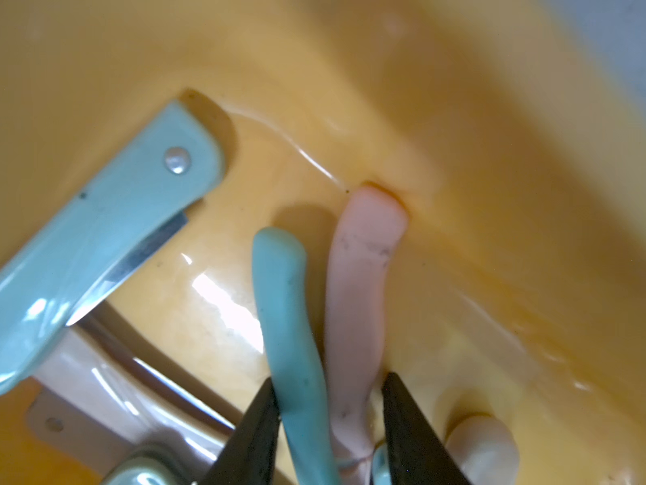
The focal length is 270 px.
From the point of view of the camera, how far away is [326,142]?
81mm

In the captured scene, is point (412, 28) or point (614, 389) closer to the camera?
point (412, 28)

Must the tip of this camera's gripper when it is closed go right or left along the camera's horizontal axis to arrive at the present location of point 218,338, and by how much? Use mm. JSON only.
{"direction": "left", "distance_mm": 38}

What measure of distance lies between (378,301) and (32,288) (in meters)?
0.095

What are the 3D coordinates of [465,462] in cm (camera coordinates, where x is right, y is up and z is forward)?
(4.8, -6.9, 9.2)

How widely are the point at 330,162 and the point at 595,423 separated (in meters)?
0.132

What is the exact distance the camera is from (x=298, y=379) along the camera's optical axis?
0.081 m

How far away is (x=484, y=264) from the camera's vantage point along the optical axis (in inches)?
3.48

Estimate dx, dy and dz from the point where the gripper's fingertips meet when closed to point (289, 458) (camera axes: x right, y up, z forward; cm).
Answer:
(-1.4, -2.3, 0.3)

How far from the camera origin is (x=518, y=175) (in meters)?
0.082

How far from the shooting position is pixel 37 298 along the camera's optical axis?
0.075 m

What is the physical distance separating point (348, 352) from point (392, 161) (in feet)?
0.184

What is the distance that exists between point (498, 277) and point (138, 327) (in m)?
0.123

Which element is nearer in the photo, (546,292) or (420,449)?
(420,449)

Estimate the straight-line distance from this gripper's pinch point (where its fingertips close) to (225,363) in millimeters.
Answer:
38

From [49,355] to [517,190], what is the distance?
15.1cm

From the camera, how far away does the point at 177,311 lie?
0.093m

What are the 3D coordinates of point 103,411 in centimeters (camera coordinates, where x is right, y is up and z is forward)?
(-7.3, -5.2, 9.2)

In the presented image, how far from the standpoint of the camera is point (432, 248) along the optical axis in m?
0.086

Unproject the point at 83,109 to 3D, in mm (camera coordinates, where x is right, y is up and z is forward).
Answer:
(-69, 36, 79)

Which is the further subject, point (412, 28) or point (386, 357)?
point (386, 357)

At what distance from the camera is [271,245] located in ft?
0.255

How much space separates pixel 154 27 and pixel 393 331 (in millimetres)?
111

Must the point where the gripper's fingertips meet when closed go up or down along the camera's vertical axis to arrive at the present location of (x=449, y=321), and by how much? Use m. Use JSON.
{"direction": "up", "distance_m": 0.024}

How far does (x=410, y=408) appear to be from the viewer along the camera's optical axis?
0.077 m
